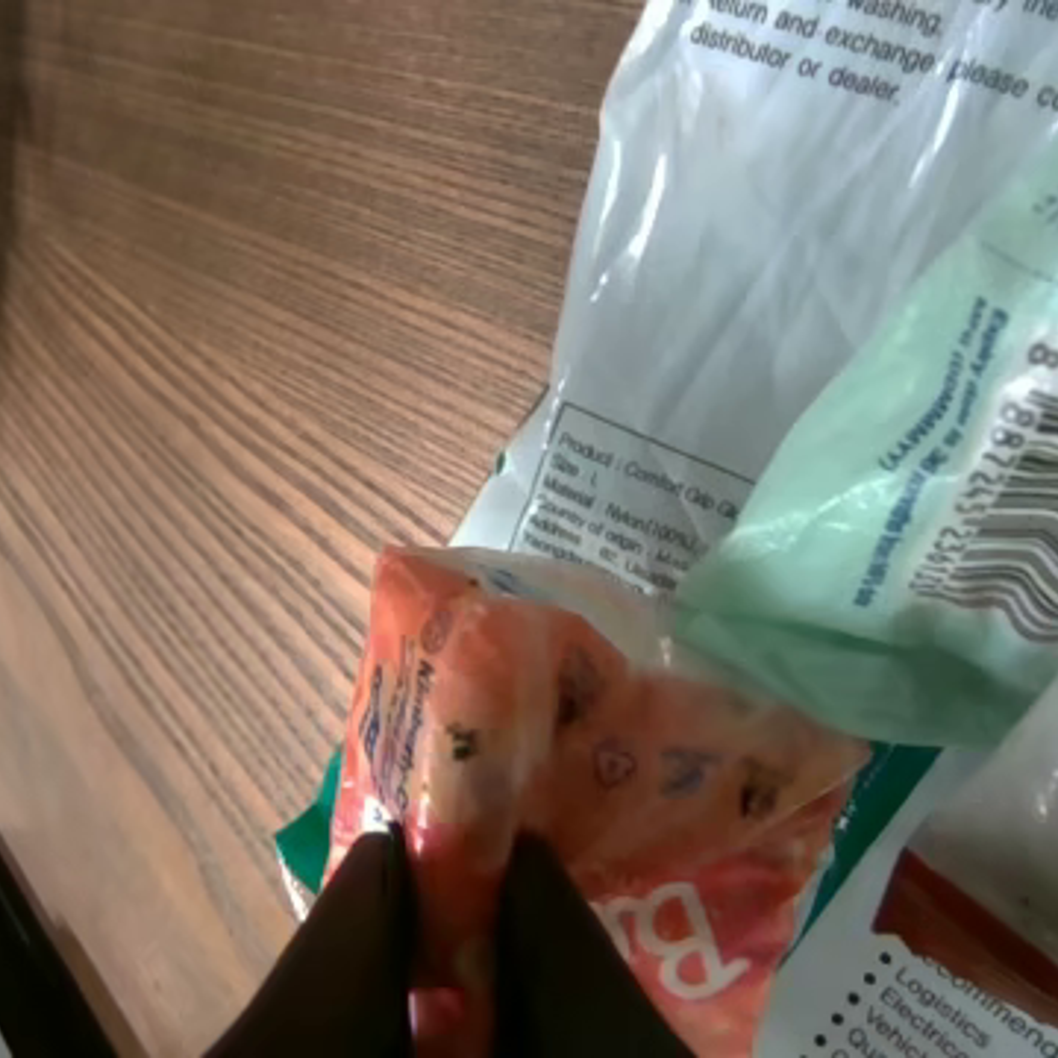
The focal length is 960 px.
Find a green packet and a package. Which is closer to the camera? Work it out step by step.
Green packet: at (988, 471), depth: about 6.3 cm
Package: at (545, 724), depth: about 8.4 cm
Compare the depths: 6.3 < 8.4
Closer to the camera: green packet
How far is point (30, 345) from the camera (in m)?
0.28
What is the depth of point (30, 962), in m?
0.33
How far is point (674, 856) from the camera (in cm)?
9.0
